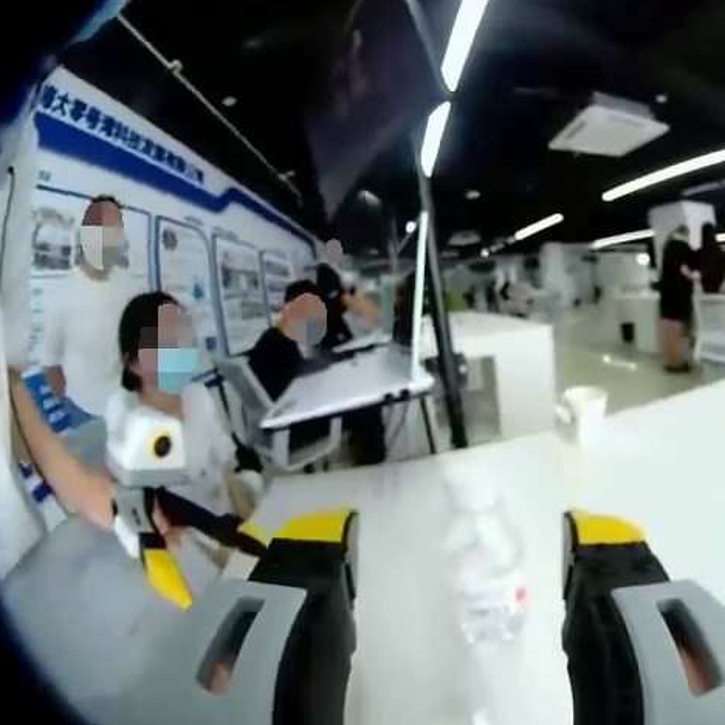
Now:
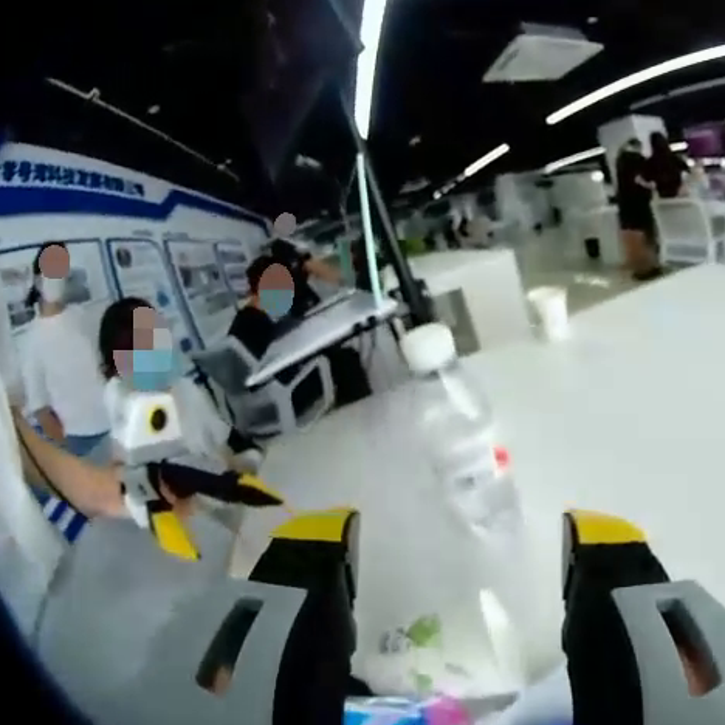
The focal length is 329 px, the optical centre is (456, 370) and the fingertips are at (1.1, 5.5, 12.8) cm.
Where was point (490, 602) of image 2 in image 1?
[481, 722]
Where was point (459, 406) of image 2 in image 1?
[491, 551]
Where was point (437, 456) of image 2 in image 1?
[455, 585]
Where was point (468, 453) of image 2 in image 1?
[488, 591]
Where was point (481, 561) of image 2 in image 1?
[478, 682]
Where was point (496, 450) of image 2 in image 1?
[517, 589]
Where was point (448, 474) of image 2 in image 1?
[463, 603]
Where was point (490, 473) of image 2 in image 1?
[506, 608]
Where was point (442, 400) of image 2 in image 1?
[472, 534]
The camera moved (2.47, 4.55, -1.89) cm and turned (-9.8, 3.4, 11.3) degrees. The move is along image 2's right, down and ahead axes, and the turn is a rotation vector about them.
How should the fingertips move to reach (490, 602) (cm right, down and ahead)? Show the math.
Match in image 1: (481, 722)
Lens distortion: too large to triangulate
Depth ≈ 14.9 cm
Right of the camera ≈ 1.9 cm
Down from the camera ≈ 12.9 cm
Offset = (right, down, depth) - fingertips = (1.9, 12.9, 14.9) - (1.1, 5.5, 12.8) = (0.8, 7.4, 2.1) cm
Would closing now pinch that exact spot? no
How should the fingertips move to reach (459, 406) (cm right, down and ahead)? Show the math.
Match in image 1: (491, 551)
Lens distortion: too large to triangulate
Depth ≈ 20.5 cm
Right of the camera = (x - centre x) * depth / focal length = (459 - 456) * 20.5 / 329 = 0.2 cm
Down from the camera = (y - centre y) * depth / focal length = (406 - 370) * 20.5 / 329 = 2.2 cm
Offset = (right, down, depth) - fingertips = (0.2, 2.2, 20.5) - (1.1, 5.5, 12.8) = (-0.9, -3.3, 7.7) cm
Would closing now pinch that exact spot? no
